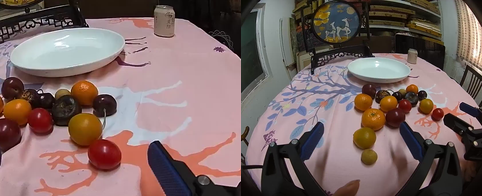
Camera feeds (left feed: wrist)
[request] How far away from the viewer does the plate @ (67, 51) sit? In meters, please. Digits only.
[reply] 0.404
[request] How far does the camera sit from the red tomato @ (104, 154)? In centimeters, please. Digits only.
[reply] 16.0
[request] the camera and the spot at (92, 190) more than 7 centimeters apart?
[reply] Yes.
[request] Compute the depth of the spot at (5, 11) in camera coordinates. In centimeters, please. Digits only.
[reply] 112.9
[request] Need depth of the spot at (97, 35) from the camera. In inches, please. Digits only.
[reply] 17.5
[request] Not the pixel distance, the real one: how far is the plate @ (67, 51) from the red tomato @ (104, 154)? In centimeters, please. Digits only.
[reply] 31.6
